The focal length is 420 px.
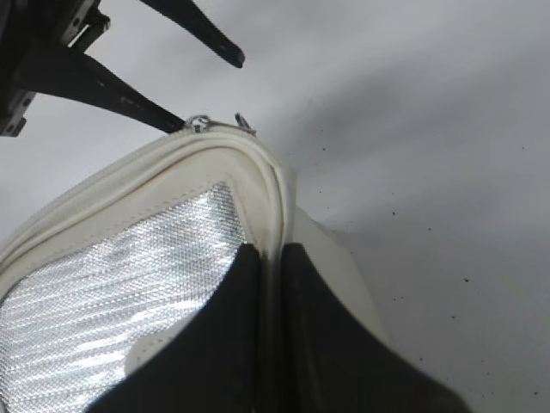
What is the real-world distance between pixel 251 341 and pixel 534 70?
0.827 ft

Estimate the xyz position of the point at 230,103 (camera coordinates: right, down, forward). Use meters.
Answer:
(-0.037, -0.069, 0.335)

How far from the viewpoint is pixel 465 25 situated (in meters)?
0.276

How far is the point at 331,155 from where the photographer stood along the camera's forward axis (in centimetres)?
28.8

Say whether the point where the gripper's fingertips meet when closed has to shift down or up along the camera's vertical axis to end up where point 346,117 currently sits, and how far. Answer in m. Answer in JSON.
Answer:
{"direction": "up", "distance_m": 0.076}

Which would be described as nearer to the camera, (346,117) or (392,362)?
(392,362)

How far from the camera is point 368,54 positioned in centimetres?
29.9

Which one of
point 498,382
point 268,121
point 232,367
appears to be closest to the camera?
point 232,367

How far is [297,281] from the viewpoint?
0.311 feet

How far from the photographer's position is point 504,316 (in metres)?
0.226

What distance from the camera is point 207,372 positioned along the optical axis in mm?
64

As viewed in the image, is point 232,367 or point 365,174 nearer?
point 232,367

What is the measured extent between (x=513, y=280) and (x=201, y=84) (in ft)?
0.869

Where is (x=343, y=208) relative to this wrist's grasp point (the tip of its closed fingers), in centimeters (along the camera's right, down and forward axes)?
(4.4, -1.4, 15.3)

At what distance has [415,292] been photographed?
244mm

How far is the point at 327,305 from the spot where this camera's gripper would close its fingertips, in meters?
0.038

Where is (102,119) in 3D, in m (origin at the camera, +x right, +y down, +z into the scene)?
(-0.159, -0.065, 0.388)

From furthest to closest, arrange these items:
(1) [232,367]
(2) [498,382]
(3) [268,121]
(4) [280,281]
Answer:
1. (3) [268,121]
2. (2) [498,382]
3. (4) [280,281]
4. (1) [232,367]

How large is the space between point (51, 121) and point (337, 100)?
0.290m

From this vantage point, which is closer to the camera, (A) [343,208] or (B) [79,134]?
(A) [343,208]

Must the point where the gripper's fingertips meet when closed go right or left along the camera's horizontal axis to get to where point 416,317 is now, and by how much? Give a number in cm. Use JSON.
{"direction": "right", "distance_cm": 8.0}

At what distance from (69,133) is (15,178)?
72 mm

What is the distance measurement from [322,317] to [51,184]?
0.376 metres

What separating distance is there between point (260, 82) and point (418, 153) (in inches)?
5.32

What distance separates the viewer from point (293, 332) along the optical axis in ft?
0.251

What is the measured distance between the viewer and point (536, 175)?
0.779ft

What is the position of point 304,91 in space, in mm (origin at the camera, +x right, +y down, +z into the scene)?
(20, -73, 311)
